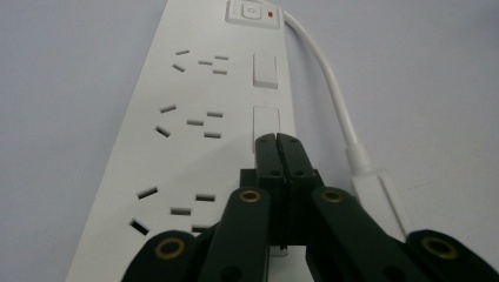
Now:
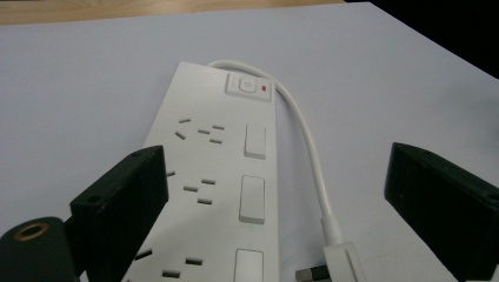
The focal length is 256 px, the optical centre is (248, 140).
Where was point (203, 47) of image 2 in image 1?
out of view
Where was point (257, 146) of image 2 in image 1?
[267, 75]
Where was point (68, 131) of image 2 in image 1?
[55, 76]
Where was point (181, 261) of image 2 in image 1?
[191, 198]
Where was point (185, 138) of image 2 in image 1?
[184, 70]
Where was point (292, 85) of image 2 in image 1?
[301, 15]
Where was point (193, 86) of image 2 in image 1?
[189, 15]
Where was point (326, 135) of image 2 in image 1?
[344, 67]
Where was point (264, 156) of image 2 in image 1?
[276, 86]
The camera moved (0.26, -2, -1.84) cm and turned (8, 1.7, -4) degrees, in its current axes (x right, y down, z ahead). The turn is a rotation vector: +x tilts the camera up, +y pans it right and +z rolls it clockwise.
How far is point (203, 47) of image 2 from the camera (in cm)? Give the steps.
Match in image 1: out of view, so can't triangulate
Estimated depth ≈ 28.3 cm
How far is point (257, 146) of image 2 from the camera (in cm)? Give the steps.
Match in image 1: (267, 75)
Lens distortion: small
Corrected for the turn = (267, 75) rotated by (-8, -1.7, 4) degrees = (262, 113)
Parallax in y = 113 - 146 = -33 px
Pixels from centre = 113 - 140 = -27 px
Depth = (focal length * move down - pixels from centre * move ahead) / parallax = (256 * (-2) - (-27) * (-1.84)) / (-33) = (-512 - 49.68) / (-33) = -561.68 / (-33) = 17.0 cm
